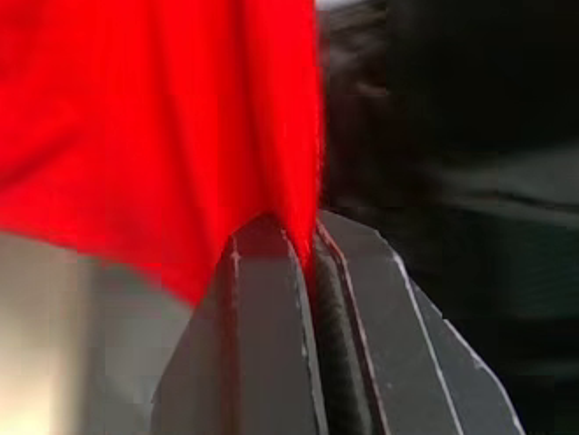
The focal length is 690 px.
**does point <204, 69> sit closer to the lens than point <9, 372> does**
yep

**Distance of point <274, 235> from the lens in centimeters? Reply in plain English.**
The z-distance from the camera to point <274, 235> is 8.1 cm.

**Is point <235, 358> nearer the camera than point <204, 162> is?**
yep

